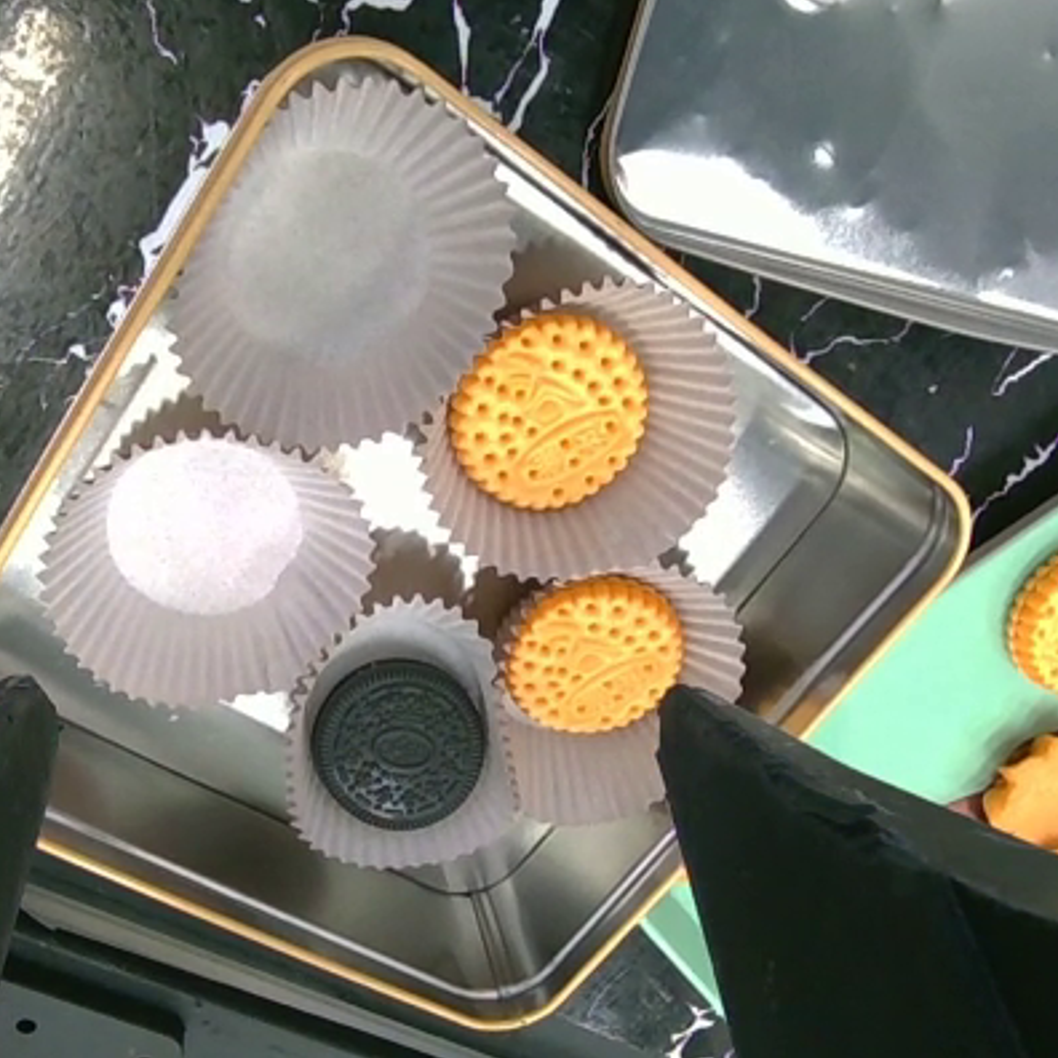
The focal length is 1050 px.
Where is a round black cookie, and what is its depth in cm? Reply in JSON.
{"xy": [399, 730], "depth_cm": 27.7}
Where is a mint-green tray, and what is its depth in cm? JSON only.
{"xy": [944, 703], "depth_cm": 31.5}
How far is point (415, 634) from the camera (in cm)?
26.6
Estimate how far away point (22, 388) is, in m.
0.249
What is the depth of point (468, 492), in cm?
25.9
